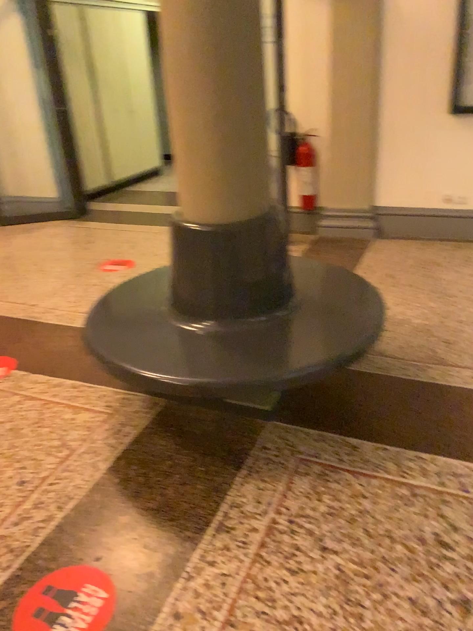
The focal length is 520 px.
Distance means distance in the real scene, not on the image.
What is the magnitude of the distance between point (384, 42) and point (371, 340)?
2991 mm

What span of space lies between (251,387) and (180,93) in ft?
3.75

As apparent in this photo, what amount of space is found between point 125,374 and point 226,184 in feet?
2.70

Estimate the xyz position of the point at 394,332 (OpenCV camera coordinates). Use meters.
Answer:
(0.90, 0.14, 2.96)

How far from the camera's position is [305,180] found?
14.5 ft

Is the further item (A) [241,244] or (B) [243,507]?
(A) [241,244]

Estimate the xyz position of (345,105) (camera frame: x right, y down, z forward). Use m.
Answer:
(0.91, -1.68, 4.34)

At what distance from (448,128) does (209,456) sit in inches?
132

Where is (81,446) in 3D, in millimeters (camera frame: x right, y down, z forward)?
(-660, 589, 2244)

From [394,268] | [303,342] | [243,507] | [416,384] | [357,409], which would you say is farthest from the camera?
[394,268]

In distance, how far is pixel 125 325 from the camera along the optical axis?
229 cm

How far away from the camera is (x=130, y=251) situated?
4.64m

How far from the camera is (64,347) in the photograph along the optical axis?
3102 mm

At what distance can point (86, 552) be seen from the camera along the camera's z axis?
1.73 m

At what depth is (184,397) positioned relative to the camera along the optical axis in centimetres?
189

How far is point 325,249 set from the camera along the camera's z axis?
438 cm

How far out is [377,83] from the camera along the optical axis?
4148mm

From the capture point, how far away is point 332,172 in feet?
15.1

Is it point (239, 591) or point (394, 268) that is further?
point (394, 268)

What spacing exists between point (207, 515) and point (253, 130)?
4.61ft

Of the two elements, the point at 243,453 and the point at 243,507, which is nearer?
the point at 243,507

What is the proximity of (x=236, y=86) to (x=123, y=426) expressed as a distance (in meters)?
1.50

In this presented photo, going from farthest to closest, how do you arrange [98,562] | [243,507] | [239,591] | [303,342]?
[303,342], [243,507], [98,562], [239,591]
